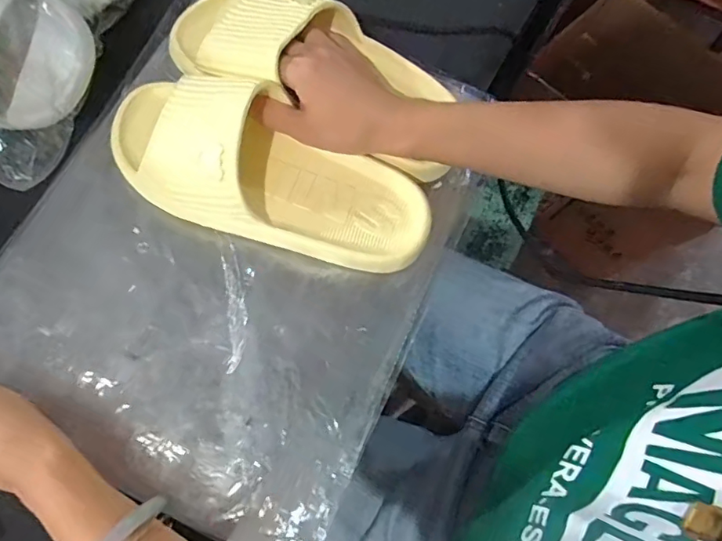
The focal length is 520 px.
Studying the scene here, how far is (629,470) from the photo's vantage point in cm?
29.7

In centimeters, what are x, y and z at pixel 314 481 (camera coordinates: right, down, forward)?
(-3.1, 14.1, 35.0)

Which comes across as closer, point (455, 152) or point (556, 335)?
point (455, 152)

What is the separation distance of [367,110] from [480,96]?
0.13 metres

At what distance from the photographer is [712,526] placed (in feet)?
0.81

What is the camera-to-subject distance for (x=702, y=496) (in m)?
0.26

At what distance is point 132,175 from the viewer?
1.250 ft

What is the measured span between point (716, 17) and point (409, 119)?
39.82 inches

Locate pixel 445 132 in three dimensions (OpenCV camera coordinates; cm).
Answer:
(5.8, -9.6, 36.5)

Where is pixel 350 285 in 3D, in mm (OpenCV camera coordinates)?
(-8, 11, 398)

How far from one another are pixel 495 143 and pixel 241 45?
20.3 cm

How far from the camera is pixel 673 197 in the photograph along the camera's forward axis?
377 millimetres

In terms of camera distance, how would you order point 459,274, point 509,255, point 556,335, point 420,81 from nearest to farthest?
point 420,81, point 556,335, point 459,274, point 509,255

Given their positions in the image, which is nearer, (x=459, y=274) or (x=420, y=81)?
(x=420, y=81)

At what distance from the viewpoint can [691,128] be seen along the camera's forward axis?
1.166ft

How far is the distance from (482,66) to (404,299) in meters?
0.21

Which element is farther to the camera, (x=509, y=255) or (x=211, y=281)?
(x=509, y=255)

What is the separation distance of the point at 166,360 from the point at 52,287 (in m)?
0.10

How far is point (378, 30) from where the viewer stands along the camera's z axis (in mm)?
433

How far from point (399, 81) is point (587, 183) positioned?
0.16 meters

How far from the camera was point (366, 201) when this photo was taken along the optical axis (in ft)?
1.29

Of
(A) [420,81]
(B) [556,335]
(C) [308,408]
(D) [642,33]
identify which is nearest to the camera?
(C) [308,408]

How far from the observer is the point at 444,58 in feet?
1.46
